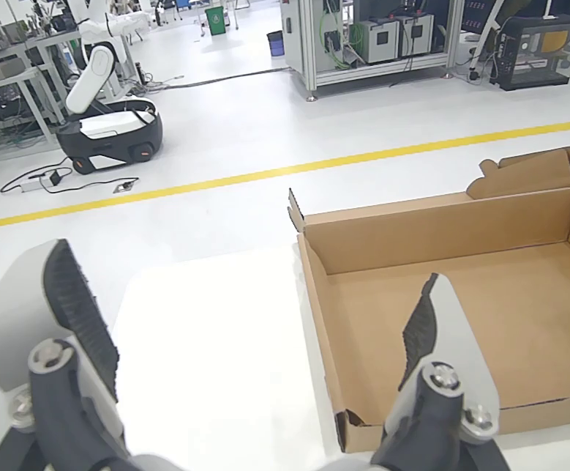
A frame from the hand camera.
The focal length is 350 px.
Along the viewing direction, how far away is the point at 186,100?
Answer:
340.9 cm
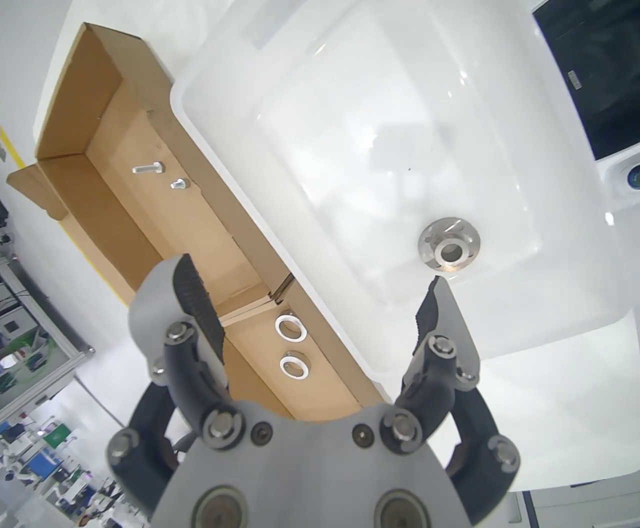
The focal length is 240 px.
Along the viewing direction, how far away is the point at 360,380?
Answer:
31.8 cm
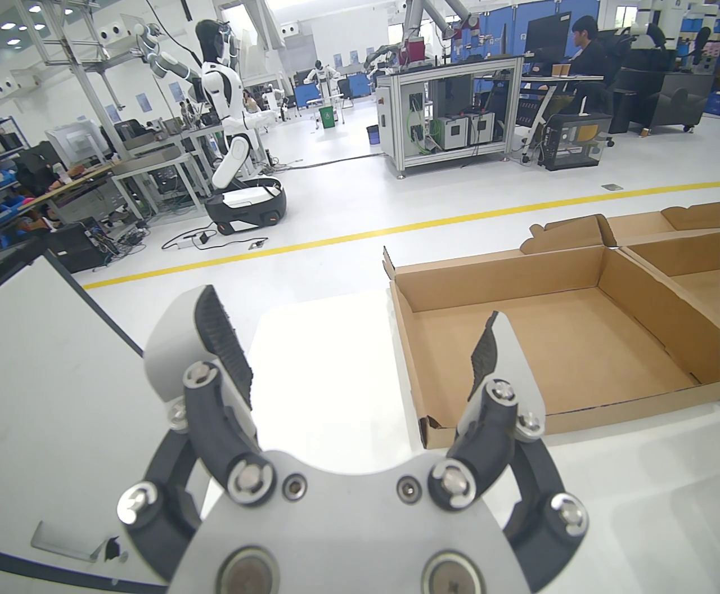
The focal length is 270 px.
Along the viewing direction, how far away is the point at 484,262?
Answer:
39.3 cm
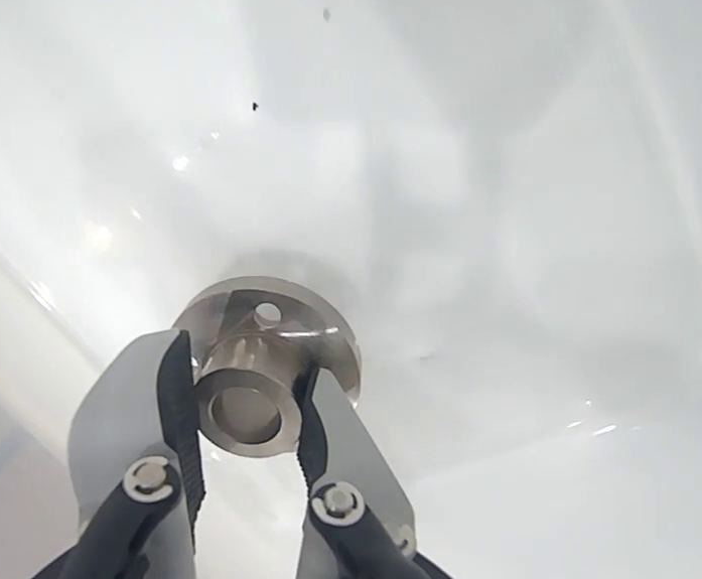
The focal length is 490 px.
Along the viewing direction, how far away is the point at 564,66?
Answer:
12.1 cm
